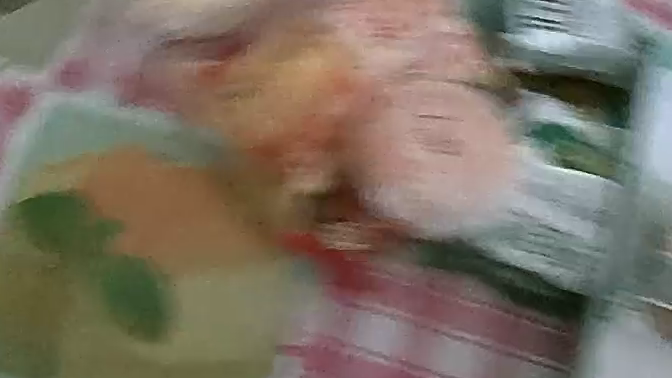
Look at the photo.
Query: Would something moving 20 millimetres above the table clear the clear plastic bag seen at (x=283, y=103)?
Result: No
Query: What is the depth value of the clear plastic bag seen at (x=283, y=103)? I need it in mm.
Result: About 176 millimetres
